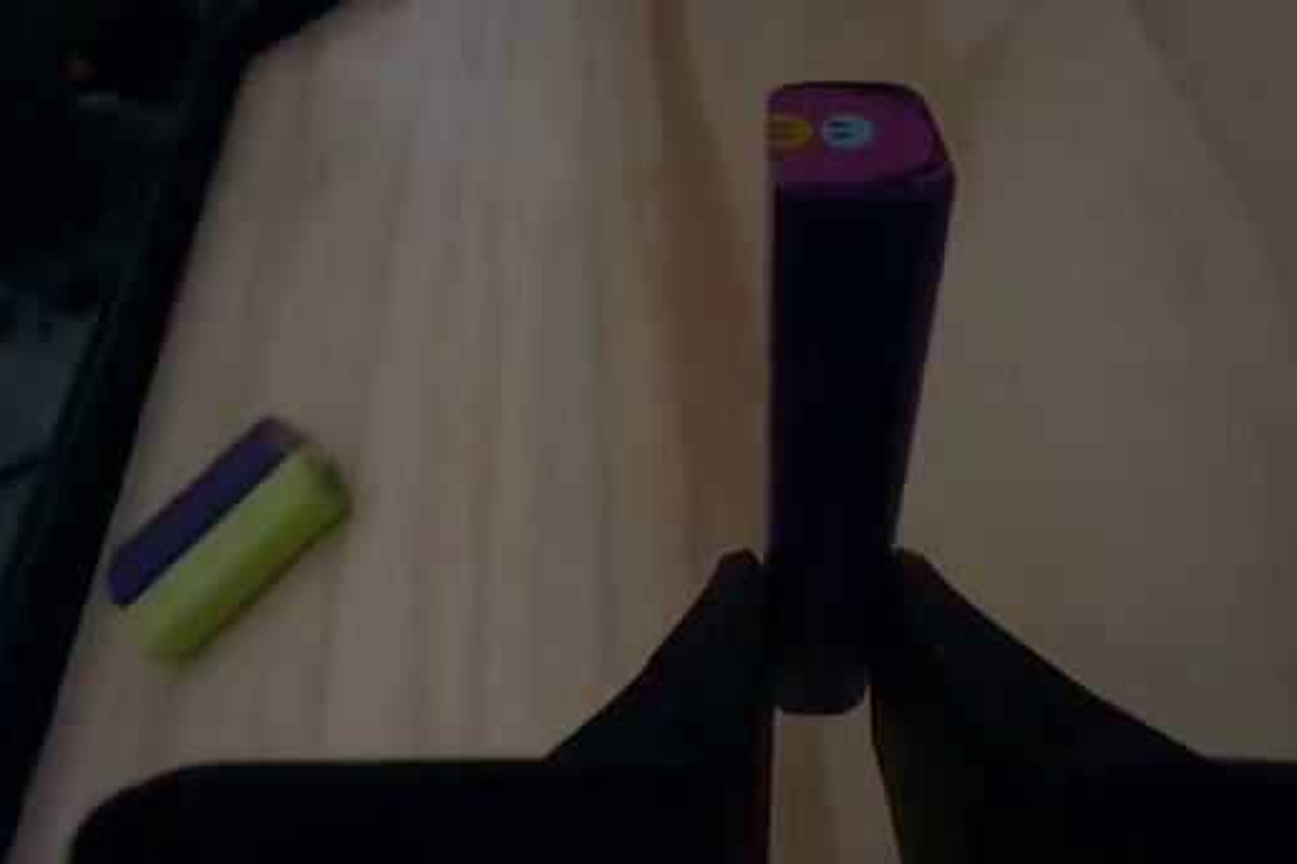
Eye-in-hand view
Prompt: To pick up the small oblong yellow-green block at pixel (x=293, y=505), how wide is it across in inches? Answer in a sentence.
Response: In reality, the small oblong yellow-green block at pixel (x=293, y=505) is 0.9 in wide.

Prompt: Sanity check: how long is the small oblong yellow-green block at pixel (x=293, y=505) really in inches? Answer in a sentence.
Response: The maximum extent of the small oblong yellow-green block at pixel (x=293, y=505) is roughly 3.1 in.

Prompt: What's the length of the vector from the purple oblong block at pixel (x=142, y=557) to the small oblong yellow-green block at pixel (x=293, y=505) in inches? Answer in a sentence.
Response: The direct distance between the purple oblong block at pixel (x=142, y=557) and the small oblong yellow-green block at pixel (x=293, y=505) works out to 2.6 in.

